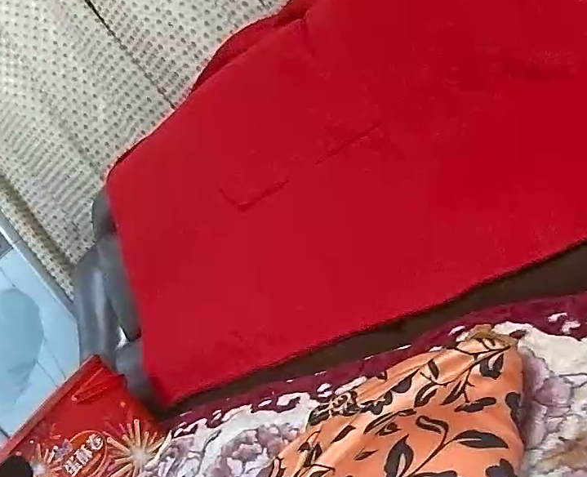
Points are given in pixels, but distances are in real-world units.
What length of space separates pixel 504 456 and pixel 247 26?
0.87 metres

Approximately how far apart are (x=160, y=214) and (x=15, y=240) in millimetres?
717

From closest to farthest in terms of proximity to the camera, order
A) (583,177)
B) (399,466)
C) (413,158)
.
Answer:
(399,466), (583,177), (413,158)

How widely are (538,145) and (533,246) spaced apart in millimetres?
111

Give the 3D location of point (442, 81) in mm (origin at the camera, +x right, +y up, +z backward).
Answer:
(173, 197, -579)

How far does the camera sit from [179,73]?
1032 mm

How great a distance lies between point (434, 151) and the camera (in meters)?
0.58

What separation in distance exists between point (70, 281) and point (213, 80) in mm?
838

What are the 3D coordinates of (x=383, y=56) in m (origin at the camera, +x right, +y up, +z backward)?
(0.111, 0.244, -0.634)

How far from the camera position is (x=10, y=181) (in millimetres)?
1325

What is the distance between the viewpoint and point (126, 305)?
1019mm

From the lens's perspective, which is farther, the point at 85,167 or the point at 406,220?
the point at 85,167

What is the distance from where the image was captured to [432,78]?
1.930ft

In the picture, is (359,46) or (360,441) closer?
(360,441)

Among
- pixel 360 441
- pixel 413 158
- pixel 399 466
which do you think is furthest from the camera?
pixel 413 158

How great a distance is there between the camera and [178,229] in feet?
2.87

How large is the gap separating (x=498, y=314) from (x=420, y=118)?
0.25 m

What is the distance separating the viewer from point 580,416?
309mm

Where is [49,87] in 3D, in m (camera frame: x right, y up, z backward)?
(-0.599, 0.408, -1.133)

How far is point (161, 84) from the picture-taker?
3.455ft

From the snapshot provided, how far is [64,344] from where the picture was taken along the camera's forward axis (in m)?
1.34

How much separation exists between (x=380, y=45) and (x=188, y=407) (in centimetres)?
65.5
